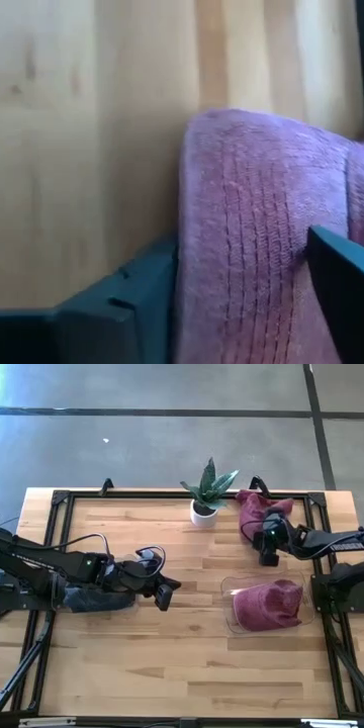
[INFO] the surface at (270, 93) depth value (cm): 16.9
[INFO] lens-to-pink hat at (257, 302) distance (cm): 9.6
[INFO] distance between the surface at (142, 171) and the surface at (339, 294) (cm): 8.1
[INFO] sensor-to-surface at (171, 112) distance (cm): 13.6
